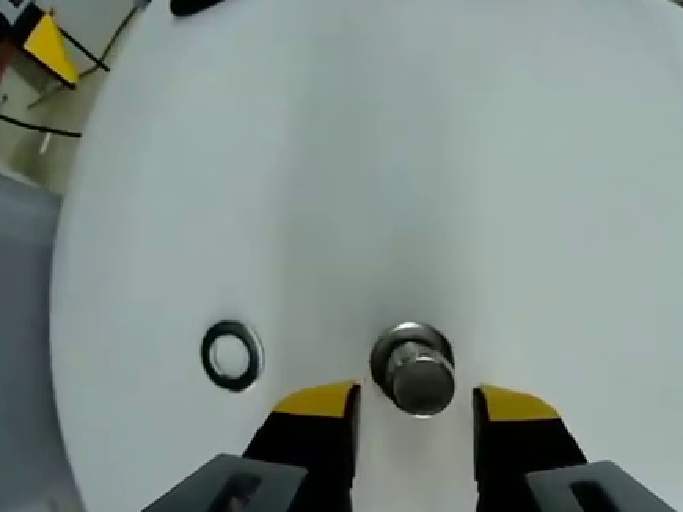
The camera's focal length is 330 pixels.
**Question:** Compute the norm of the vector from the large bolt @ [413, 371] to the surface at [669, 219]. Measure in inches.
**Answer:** My estimate is 8.0 inches.

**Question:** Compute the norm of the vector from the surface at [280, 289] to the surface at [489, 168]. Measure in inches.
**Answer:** My estimate is 4.9 inches.

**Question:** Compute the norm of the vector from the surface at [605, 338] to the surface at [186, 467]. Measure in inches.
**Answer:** My estimate is 9.5 inches.

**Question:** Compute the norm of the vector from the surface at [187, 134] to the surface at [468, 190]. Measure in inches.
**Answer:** My estimate is 6.9 inches.

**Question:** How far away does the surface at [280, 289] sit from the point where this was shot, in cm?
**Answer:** That's 16.0 centimetres.

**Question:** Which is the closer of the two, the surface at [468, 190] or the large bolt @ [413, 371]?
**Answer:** The large bolt @ [413, 371], it seems.

